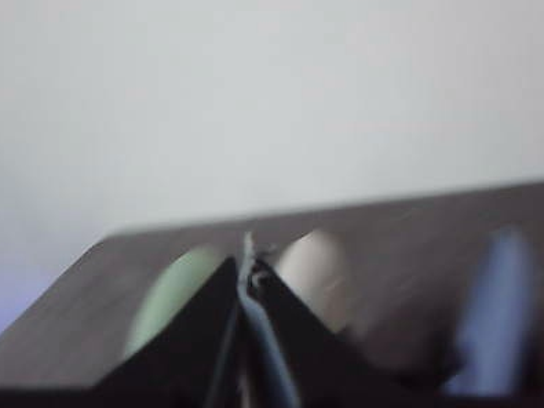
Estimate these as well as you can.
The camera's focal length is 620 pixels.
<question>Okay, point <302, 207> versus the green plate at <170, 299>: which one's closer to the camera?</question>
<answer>green plate at <170, 299></answer>
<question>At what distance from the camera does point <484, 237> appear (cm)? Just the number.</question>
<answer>75.1</answer>
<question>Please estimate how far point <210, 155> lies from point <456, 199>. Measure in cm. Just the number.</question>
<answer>38.7</answer>
